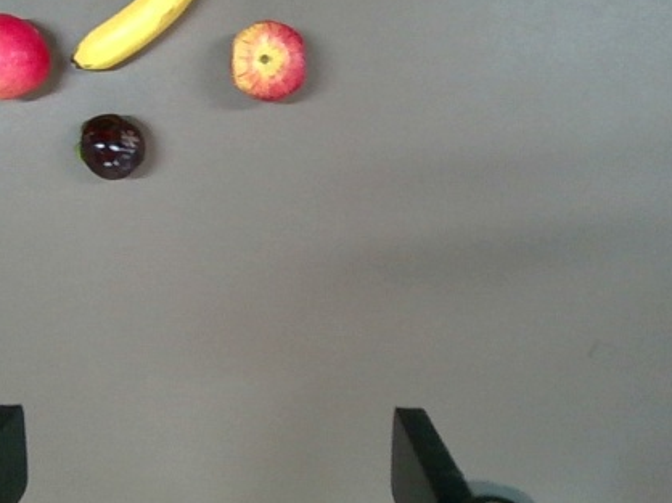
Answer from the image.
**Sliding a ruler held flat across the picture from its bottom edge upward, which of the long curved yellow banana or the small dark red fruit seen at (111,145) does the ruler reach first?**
the small dark red fruit

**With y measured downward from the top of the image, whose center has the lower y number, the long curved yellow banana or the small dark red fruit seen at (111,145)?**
the long curved yellow banana

